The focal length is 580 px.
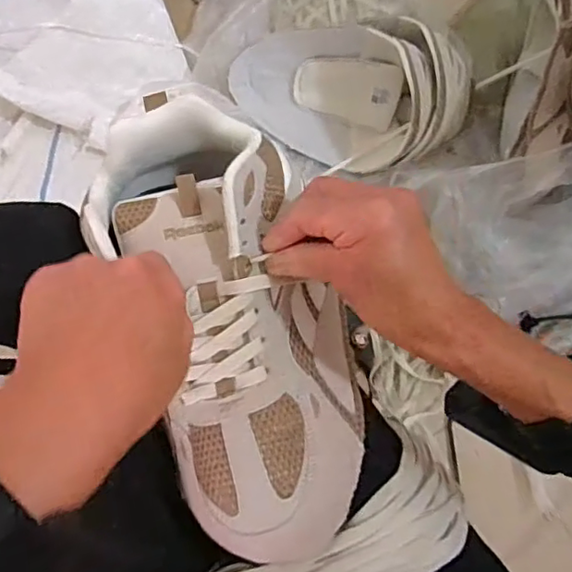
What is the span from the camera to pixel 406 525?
1.151 feet

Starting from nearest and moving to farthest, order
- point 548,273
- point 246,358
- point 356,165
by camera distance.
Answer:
1. point 246,358
2. point 548,273
3. point 356,165

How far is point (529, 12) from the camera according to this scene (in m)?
0.719

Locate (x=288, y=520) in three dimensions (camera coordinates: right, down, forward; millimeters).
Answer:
(1, 118, 319)

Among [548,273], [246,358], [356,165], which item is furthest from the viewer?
[356,165]

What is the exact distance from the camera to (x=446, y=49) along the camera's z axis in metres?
0.637

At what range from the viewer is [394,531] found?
0.348 m

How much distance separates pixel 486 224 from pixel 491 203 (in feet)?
0.077

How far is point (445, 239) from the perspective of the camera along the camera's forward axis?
0.675m

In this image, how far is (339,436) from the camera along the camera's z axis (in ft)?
1.108

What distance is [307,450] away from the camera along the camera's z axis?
0.328m

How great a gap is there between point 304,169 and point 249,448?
48.1 centimetres

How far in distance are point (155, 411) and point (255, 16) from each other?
2.057 feet

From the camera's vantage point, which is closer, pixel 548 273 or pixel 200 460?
pixel 200 460

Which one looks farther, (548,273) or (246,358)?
(548,273)

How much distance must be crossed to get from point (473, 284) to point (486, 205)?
0.304 feet

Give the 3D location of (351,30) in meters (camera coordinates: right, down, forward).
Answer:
(0.079, -0.314, 0.675)

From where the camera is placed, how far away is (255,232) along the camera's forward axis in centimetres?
32.2

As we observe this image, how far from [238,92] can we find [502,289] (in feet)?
1.306

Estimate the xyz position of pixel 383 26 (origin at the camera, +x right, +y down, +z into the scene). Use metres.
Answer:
(0.112, -0.303, 0.640)

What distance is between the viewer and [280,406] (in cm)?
32.8

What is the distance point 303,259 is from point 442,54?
1.474ft
